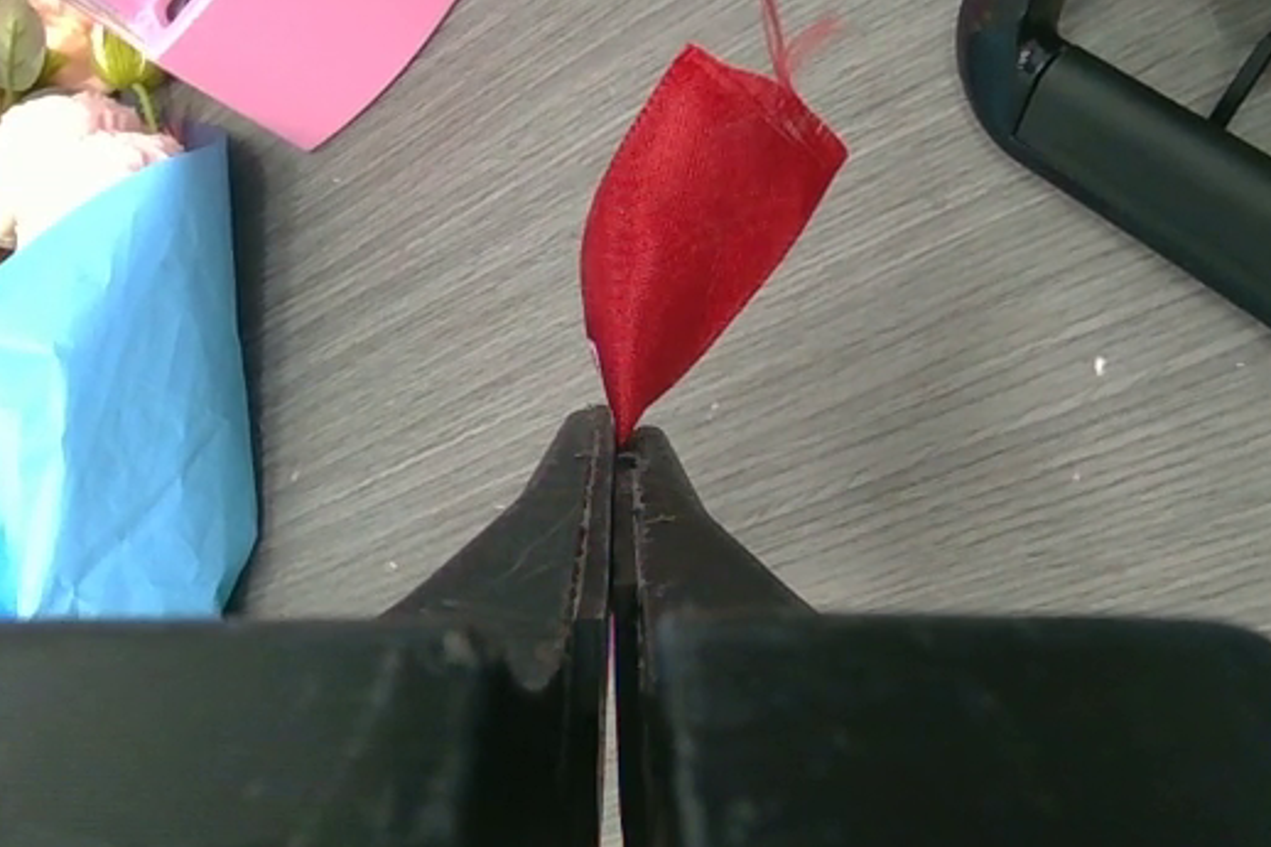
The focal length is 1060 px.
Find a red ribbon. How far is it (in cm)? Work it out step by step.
Location: (727, 163)
Edges: (611, 160), (777, 264)
Span in the image = sqrt((777 - 611)^2 + (264 - 160)^2) = 196 px
True span ≈ 2.5 cm
Depth = focal length * true span / span in the image = 1060 * 2.5 / 196 = 13.5 cm
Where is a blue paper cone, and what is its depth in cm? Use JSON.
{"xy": [13, 477], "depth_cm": 31.3}
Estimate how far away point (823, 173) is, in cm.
13.9
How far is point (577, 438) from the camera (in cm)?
13.5
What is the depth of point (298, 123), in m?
0.359
